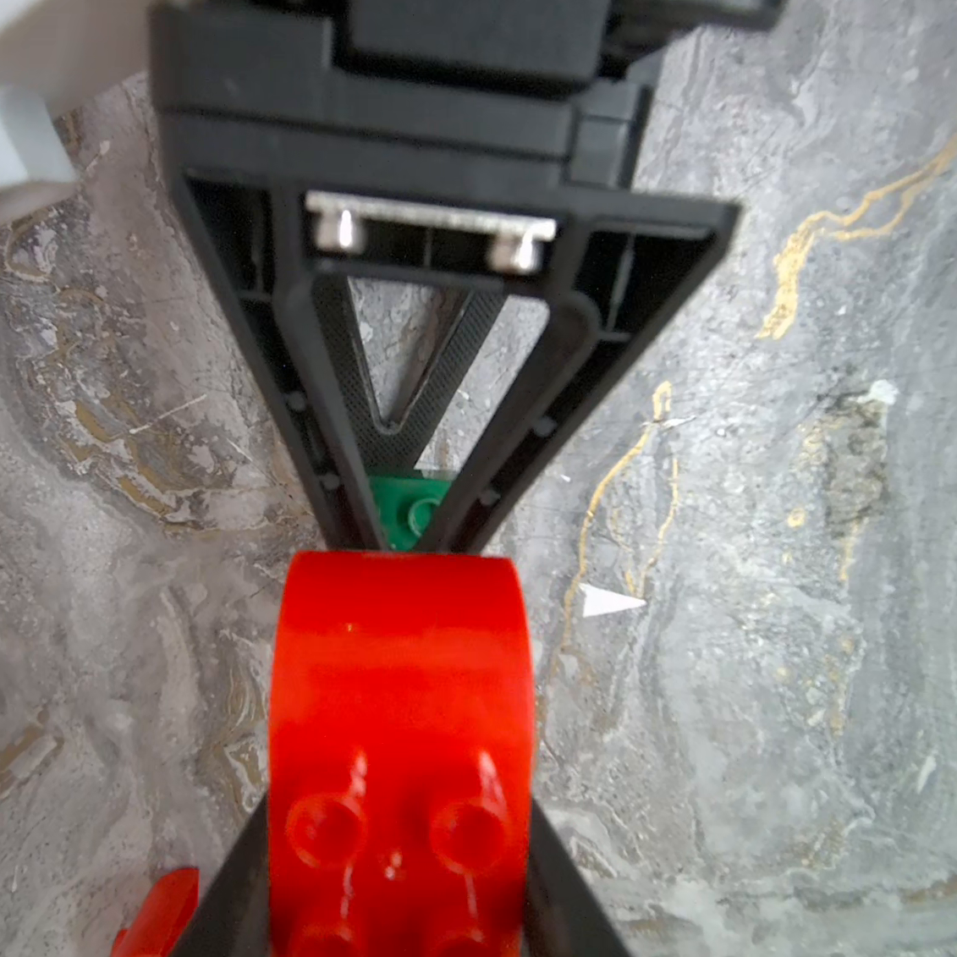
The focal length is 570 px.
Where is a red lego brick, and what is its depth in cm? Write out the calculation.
Location: (400, 718)
Edge pixels: (270, 762), (530, 767)
Apparent size = sqrt((530 - 270)^2 + (767 - 762)^2) = 260 px
Real size ≈ 3.1 cm
Distance = focal length * real size / apparent size = 570 * 3.1 / 260 = 6.8 cm
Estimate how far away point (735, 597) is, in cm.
17.1
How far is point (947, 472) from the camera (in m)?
0.16
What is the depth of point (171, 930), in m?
0.17
